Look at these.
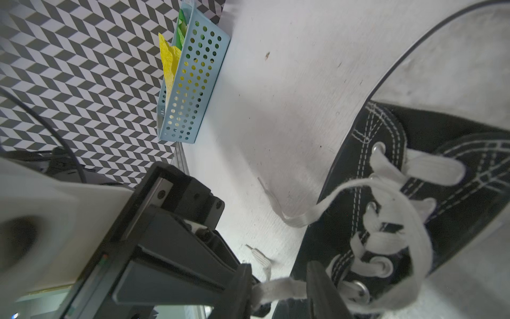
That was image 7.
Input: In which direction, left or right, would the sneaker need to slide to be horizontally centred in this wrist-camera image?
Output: left
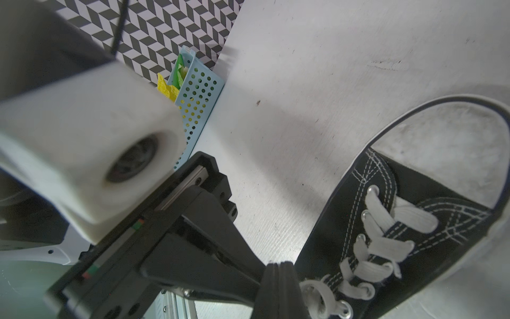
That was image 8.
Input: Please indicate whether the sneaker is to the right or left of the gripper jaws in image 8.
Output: right
